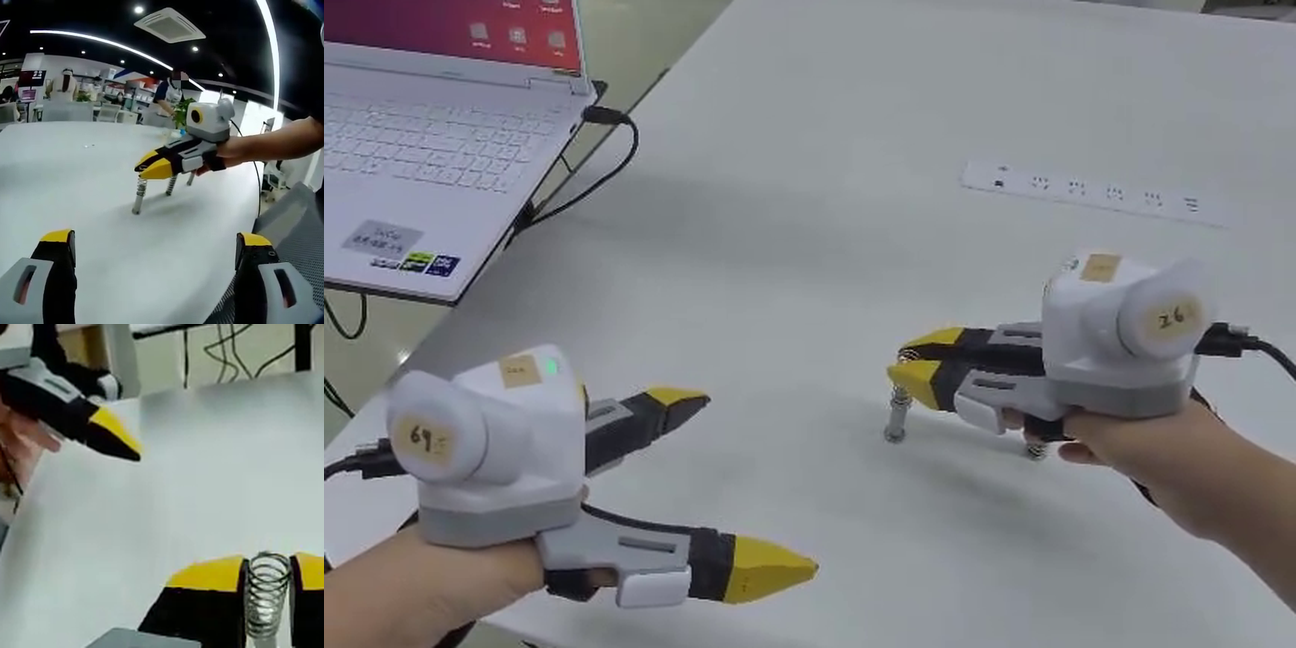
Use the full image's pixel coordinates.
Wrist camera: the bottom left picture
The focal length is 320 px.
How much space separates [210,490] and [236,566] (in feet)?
0.647

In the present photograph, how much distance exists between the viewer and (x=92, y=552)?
0.264 m

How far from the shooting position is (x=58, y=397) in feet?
0.700

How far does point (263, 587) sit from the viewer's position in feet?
0.380

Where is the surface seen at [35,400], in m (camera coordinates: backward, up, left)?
(-0.218, 0.055, 0.095)

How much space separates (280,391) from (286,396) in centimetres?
2.3

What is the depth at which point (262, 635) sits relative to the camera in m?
0.140

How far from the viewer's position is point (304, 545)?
220 mm

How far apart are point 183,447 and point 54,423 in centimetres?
17.8

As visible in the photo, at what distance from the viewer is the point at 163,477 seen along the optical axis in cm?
33.1

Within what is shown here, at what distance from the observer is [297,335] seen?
53.5 centimetres

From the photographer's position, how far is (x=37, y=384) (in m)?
0.213

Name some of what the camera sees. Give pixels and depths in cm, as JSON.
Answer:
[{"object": "spring", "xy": [268, 609], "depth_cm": 12.5}]

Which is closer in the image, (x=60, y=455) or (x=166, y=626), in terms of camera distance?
(x=166, y=626)

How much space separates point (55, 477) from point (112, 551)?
5.90 inches

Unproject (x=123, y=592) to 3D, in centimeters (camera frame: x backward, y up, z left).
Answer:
(-22.6, -7.7, 3.1)

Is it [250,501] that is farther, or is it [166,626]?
[250,501]

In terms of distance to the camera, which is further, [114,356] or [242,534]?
[114,356]
